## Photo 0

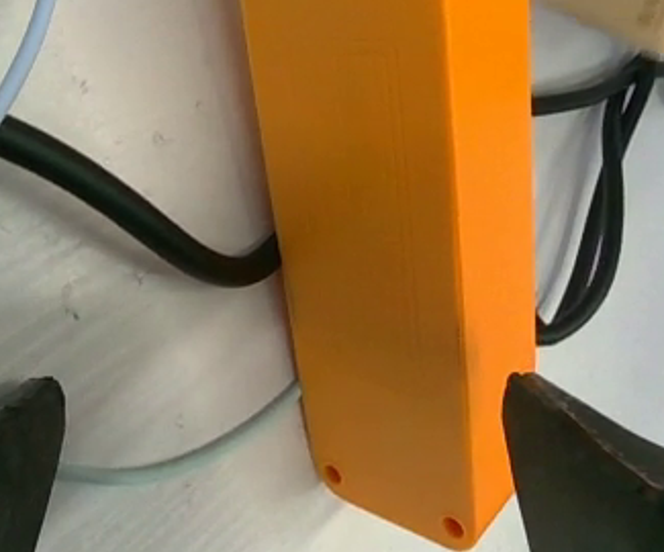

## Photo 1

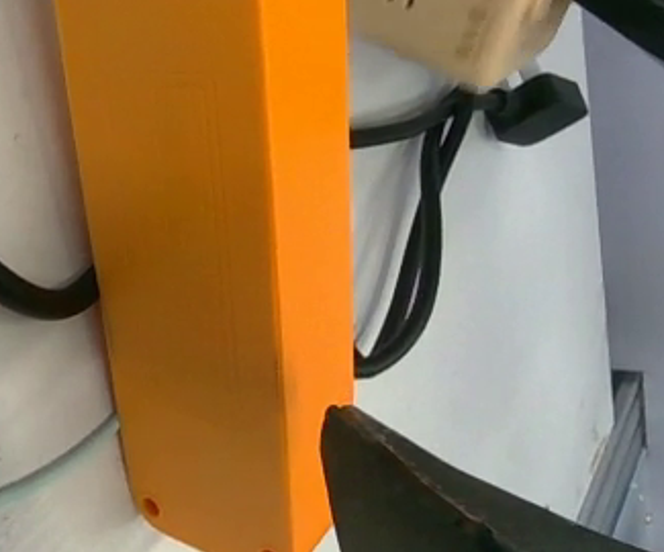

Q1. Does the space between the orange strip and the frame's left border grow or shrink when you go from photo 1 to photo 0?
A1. grow

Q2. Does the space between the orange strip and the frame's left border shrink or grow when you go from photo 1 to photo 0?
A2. grow

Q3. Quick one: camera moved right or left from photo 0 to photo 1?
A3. right

